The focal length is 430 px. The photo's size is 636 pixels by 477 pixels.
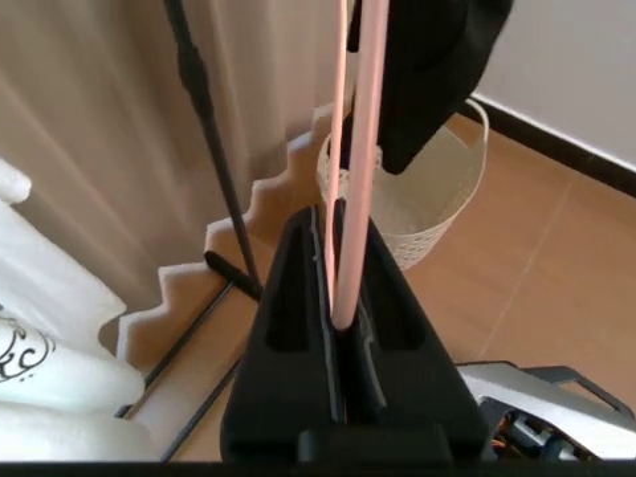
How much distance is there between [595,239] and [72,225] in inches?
54.76

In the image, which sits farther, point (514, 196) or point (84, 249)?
point (514, 196)

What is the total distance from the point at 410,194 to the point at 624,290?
2.131 feet

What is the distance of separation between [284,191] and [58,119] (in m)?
0.805

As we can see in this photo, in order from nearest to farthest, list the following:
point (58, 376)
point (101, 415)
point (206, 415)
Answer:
point (58, 376) → point (101, 415) → point (206, 415)

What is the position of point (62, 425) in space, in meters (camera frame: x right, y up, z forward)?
(-0.316, -0.232, 0.516)

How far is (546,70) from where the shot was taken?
1.266m

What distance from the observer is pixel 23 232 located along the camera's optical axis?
1.894 feet

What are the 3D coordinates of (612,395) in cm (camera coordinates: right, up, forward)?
(72.8, -38.9, 110.5)

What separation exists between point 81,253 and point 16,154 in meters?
0.237

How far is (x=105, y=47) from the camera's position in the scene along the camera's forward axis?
0.621 meters

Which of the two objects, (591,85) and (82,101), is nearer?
(82,101)

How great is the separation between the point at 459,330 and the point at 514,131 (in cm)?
72.9

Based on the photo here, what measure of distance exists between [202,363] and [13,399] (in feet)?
2.189

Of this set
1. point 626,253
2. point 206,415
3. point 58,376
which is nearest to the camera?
point 58,376

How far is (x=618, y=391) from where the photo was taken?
112.4 cm

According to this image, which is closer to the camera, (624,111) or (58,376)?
(58,376)

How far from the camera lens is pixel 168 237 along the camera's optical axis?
3.598ft

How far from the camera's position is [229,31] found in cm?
86.8

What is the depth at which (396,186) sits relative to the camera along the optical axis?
137.6cm

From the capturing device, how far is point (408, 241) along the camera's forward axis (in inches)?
38.98

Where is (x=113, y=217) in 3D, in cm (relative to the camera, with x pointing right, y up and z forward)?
(-44.3, 4.5, 91.4)

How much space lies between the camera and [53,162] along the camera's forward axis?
0.687 metres
